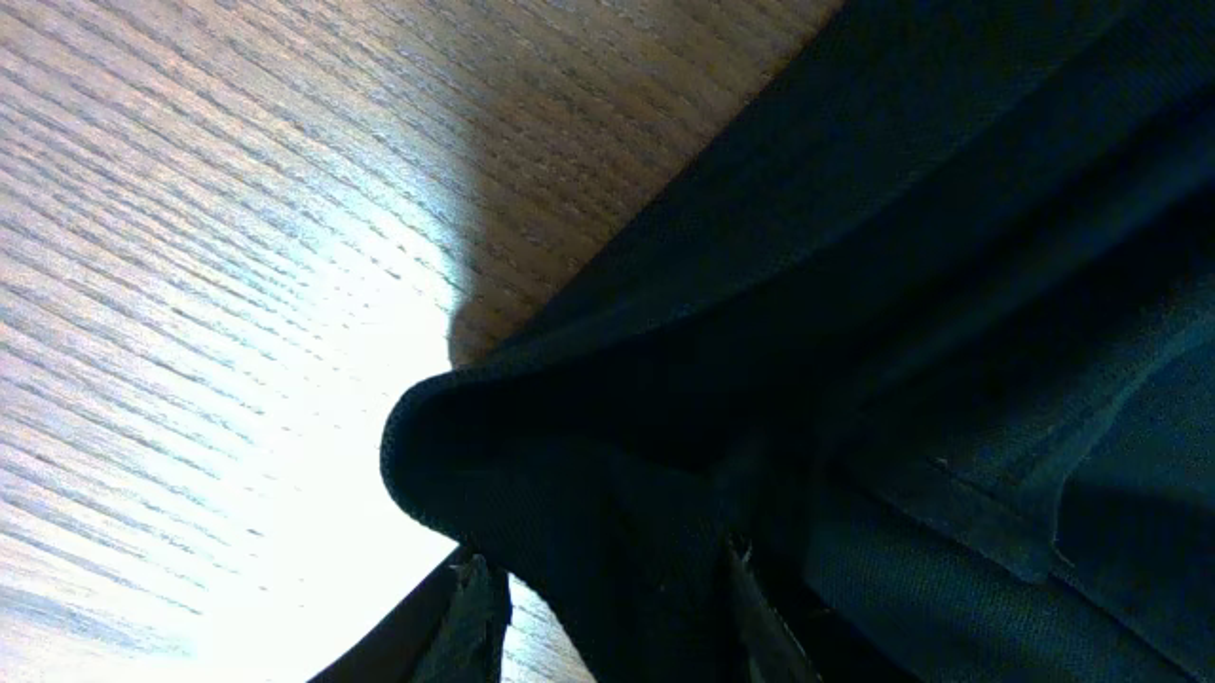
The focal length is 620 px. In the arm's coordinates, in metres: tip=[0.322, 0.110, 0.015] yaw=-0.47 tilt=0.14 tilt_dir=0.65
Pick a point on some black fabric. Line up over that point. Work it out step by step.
Black fabric: pixel (862, 370)
Going straight down, the gripper lands at: (600, 489)
Gap right in the picture: about 0.049 m
Gap up in the picture: about 0.020 m
Picture right, in the arm's axes = (cos(yaw), sin(yaw)) = (cos(-0.47), sin(-0.47)) = (0.892, -0.453)
Picture up, in the arm's axes = (-sin(yaw), cos(yaw)) = (0.453, 0.892)
Move = gap right * picture right + gap up * picture up = 0.049 * (0.892, -0.453) + 0.020 * (0.453, 0.892) = (0.053, -0.004) m
Goal = tip + move = (0.322, 0.110) + (0.053, -0.004) = (0.375, 0.106) m
Length of the move = sqrt(0.053^2 + (-0.004)^2) = 0.053 m
Lined up already (within 0.02 m)? 0.053 >= 0.02, so no
